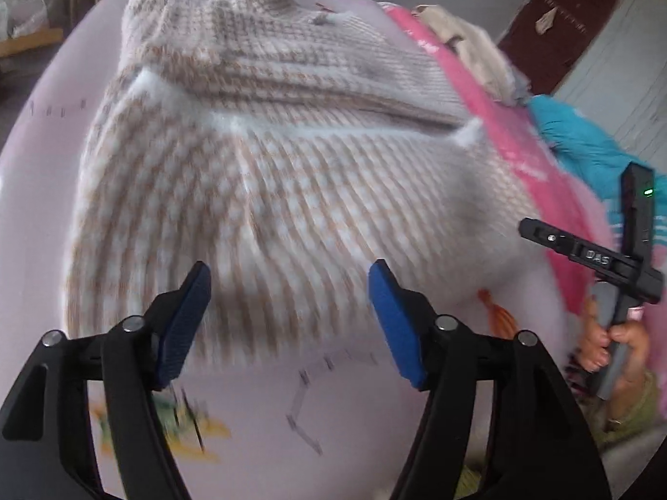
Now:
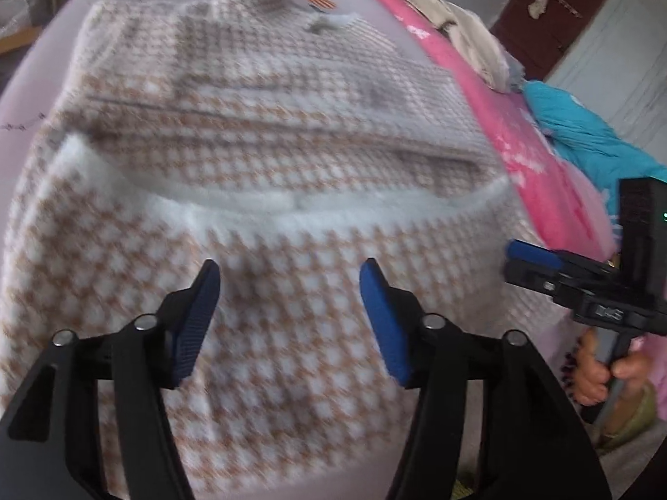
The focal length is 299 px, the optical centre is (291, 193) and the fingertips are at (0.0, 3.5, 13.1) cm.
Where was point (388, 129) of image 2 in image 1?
[382, 92]
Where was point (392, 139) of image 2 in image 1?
[386, 100]
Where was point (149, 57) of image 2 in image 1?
[193, 36]
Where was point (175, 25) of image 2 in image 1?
[210, 13]
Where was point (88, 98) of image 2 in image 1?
[151, 62]
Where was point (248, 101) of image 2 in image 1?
[276, 68]
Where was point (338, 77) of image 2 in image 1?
[340, 56]
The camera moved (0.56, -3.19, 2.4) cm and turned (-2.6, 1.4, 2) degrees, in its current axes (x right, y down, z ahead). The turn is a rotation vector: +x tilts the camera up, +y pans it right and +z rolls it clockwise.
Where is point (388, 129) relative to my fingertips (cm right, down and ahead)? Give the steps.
Match in image 1: (382, 92)
Lens distortion: too large to triangulate
Estimated depth: about 21.6 cm
Right of the camera: about 7.4 cm
Down from the camera: about -4.8 cm
From the fingertips = (right, down, depth) - fingertips = (7.4, -4.8, 21.6) - (0.0, 3.5, 13.1) = (7.4, -8.3, 8.5) cm
Is that point where the fingertips would close? no
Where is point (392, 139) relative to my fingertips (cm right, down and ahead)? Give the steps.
Match in image 1: (386, 100)
Lens distortion: too large to triangulate
Estimated depth: about 22.1 cm
Right of the camera: about 7.9 cm
Down from the camera: about -4.2 cm
From the fingertips = (right, down, depth) - fingertips = (7.9, -4.2, 22.1) - (0.0, 3.5, 13.1) = (7.9, -7.7, 9.0) cm
Is that point where the fingertips would close? no
